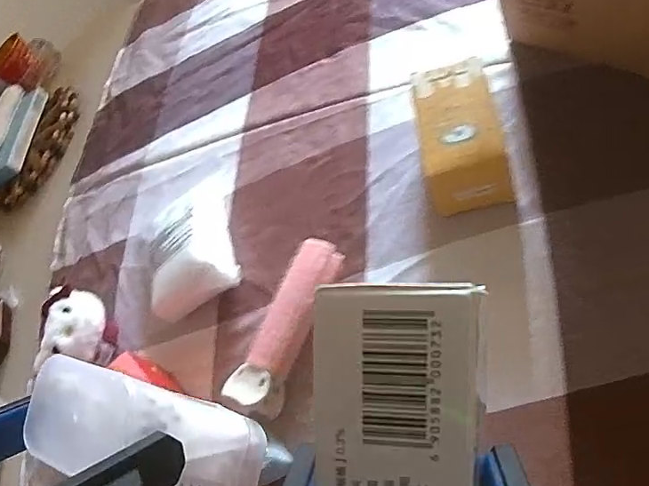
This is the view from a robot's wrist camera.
Across, is the barcode at x=396, y=379 bigger than 3 centimetres? Yes or no?
No.

Estimate the physical length of the barcode at x=396, y=379 from the picture. (Unit: centimeters)
2.5 centimetres.

